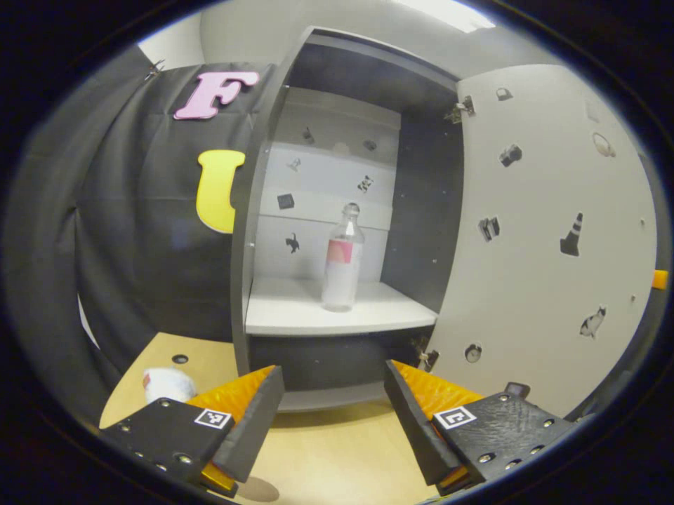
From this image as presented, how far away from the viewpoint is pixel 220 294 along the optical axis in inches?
27.59

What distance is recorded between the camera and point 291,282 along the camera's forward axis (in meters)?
0.548

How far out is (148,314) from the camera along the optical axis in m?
0.608

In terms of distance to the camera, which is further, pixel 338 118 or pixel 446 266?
pixel 338 118

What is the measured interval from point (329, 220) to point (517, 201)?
0.454m

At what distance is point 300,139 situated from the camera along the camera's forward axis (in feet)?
1.775

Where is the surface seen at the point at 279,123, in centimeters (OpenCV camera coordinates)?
(-15.8, -40.9, 51.1)

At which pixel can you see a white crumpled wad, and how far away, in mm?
[168,383], 307 mm

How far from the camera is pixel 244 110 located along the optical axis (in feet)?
2.128

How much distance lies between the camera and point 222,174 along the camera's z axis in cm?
65.4

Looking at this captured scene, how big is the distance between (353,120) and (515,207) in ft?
1.757

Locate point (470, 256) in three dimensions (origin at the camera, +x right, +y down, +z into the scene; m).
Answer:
(0.239, 0.006, 0.350)

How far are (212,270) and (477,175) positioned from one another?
2.633ft

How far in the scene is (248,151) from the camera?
235mm

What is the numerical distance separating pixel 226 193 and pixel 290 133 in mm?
316

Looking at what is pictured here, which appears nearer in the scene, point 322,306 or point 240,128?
point 322,306

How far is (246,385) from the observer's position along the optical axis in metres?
0.106

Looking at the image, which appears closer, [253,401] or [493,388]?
[253,401]

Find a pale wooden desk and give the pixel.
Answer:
(321, 456)
